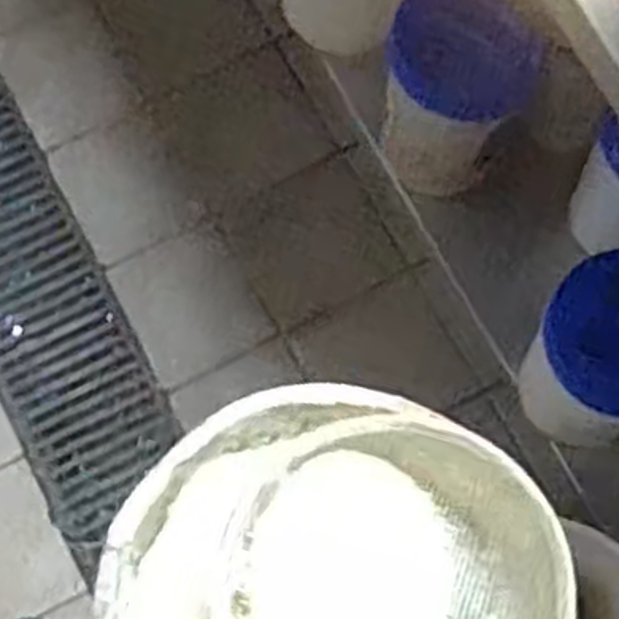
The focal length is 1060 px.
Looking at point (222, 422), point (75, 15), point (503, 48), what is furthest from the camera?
point (75, 15)

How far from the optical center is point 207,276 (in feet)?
5.053

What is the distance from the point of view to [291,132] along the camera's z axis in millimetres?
1560

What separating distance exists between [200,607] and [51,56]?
1.242m

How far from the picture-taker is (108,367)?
152.7 centimetres

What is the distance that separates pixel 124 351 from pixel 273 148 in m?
0.365

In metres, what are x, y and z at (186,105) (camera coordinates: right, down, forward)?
(-0.183, -0.303, 1.619)

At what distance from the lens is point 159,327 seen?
5.035ft

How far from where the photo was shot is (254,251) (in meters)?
1.539

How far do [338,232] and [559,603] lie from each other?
1015 millimetres

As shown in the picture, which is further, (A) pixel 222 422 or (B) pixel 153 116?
(B) pixel 153 116

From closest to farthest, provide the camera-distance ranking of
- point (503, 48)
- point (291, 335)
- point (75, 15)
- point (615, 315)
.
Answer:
point (615, 315)
point (503, 48)
point (291, 335)
point (75, 15)

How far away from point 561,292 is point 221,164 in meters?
0.672

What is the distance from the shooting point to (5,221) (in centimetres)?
159.8

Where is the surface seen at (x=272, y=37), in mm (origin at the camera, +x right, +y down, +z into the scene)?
(-54, -396, 1593)

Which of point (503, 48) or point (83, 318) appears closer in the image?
point (503, 48)

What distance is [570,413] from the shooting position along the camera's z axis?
4.080 ft

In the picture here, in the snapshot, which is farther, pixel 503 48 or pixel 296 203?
pixel 296 203

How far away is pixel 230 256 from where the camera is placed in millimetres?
1547

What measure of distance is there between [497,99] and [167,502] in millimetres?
800

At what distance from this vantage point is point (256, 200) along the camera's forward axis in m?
1.562

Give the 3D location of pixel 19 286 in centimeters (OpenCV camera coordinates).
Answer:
(-42.5, -3.2, 157.1)

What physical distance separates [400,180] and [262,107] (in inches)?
13.31
